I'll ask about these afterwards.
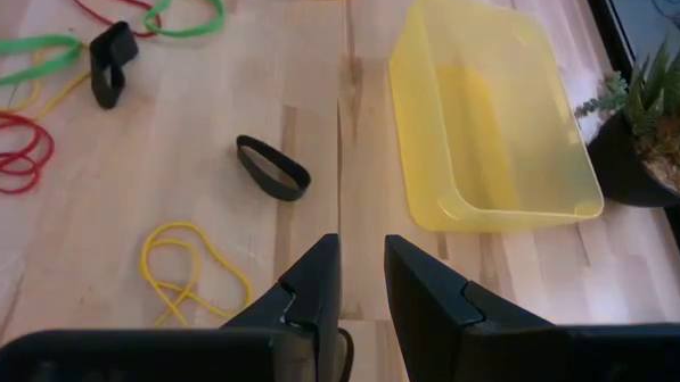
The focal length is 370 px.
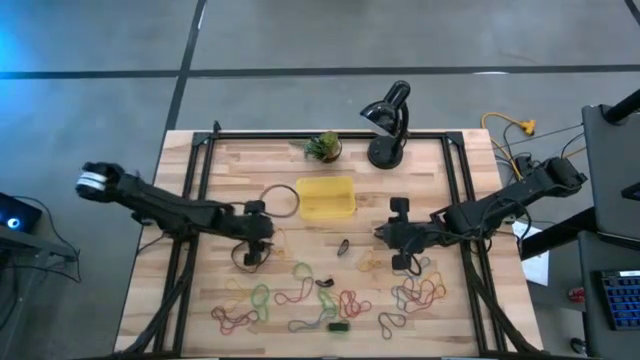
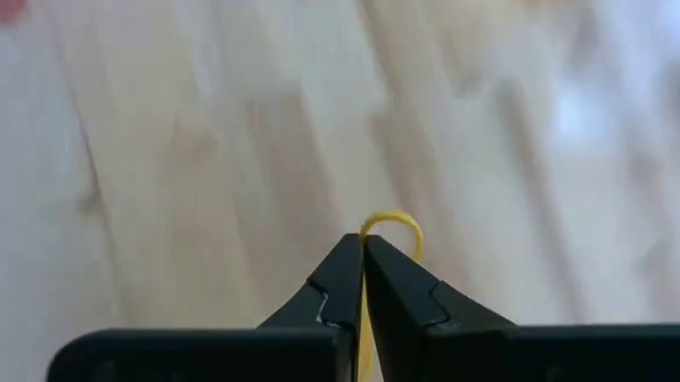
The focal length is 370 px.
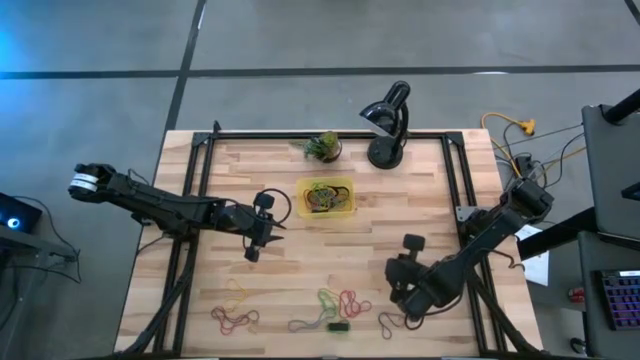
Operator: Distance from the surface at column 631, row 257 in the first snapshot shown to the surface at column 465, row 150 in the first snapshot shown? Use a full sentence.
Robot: The real-world distance between the surface at column 465, row 150 in the first snapshot shown and the surface at column 631, row 257 in the first snapshot shown is approximately 19 centimeters.
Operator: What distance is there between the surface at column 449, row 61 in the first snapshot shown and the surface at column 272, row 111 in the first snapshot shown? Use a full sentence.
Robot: Measured point to point, the surface at column 449, row 61 in the first snapshot shown and the surface at column 272, row 111 in the first snapshot shown are 18 centimeters apart.
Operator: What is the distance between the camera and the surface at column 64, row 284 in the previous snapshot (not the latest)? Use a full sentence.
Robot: Seen from the camera, the surface at column 64, row 284 in the previous snapshot (not the latest) lies at a depth of 13 centimeters.
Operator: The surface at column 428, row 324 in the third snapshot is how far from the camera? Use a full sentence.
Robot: The depth of the surface at column 428, row 324 in the third snapshot is 6 centimeters.
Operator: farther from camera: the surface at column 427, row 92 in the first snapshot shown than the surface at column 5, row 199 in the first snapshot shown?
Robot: yes
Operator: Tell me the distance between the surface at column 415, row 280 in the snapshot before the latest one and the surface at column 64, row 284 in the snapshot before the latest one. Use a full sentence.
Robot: The segment joining the surface at column 415, row 280 in the snapshot before the latest one and the surface at column 64, row 284 in the snapshot before the latest one has a length of 12 centimeters.
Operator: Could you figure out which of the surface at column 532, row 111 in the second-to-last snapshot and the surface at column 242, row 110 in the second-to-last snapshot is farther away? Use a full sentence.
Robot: For the surface at column 532, row 111 in the second-to-last snapshot versus the surface at column 242, row 110 in the second-to-last snapshot, the deeper object is the surface at column 532, row 111 in the second-to-last snapshot.
